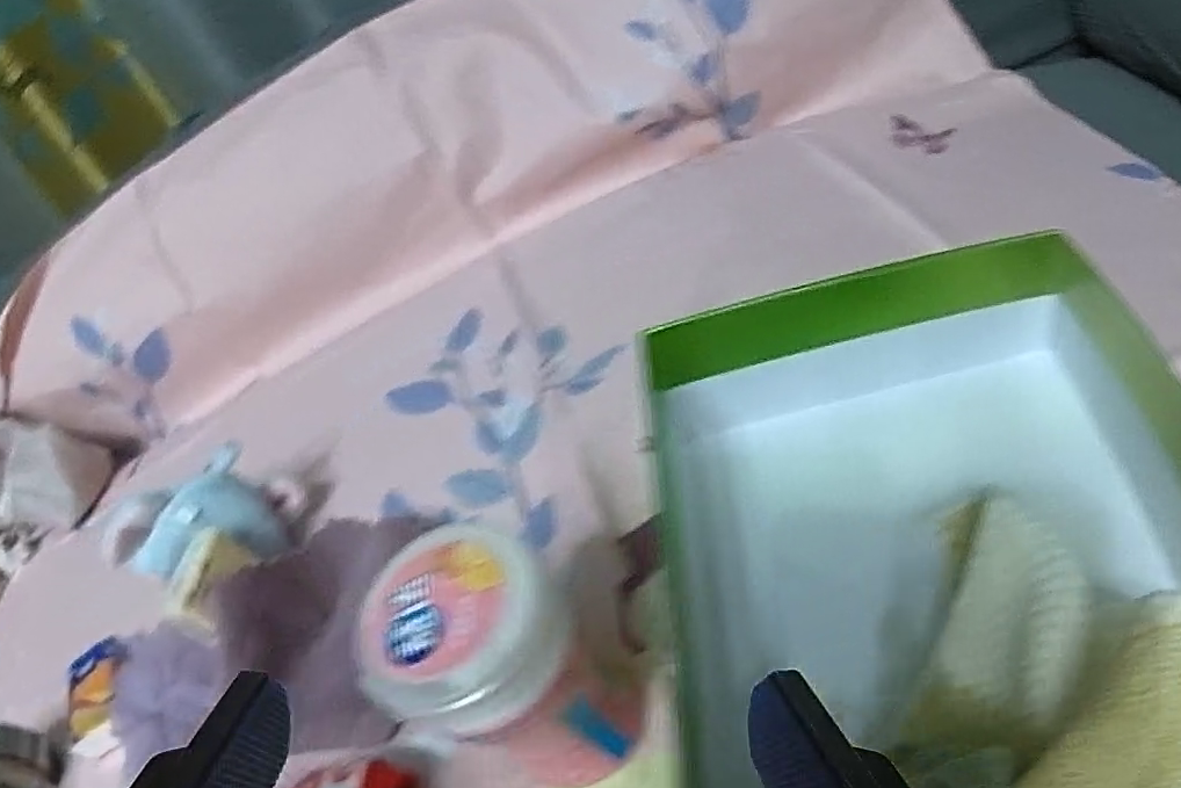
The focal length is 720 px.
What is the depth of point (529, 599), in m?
0.197
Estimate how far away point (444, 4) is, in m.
0.498
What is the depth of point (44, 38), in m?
0.679
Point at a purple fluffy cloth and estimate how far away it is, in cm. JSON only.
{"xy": [284, 622], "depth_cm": 34.1}
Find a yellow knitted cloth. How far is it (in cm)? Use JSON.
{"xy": [1095, 679], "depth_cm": 15.4}
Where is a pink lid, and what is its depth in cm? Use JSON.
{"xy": [454, 622], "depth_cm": 20.0}
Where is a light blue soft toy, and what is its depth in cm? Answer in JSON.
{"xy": [208, 525], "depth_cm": 36.7}
